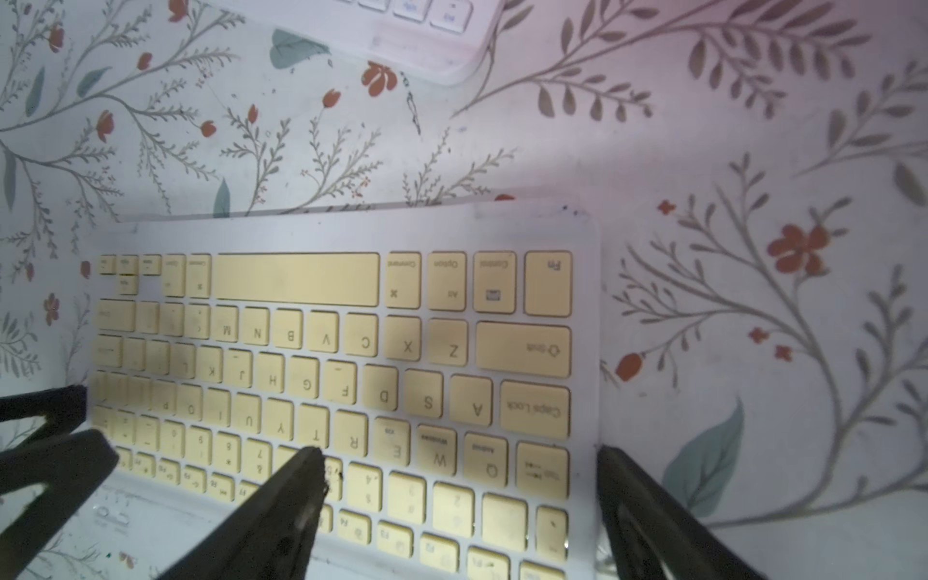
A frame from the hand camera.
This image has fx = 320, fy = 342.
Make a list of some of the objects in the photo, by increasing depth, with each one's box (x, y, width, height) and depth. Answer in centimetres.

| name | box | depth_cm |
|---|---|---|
| white computer keyboard | [88, 202, 512, 378] | 10.8 |
| white computer keyboard | [210, 0, 294, 85] | 11.4 |

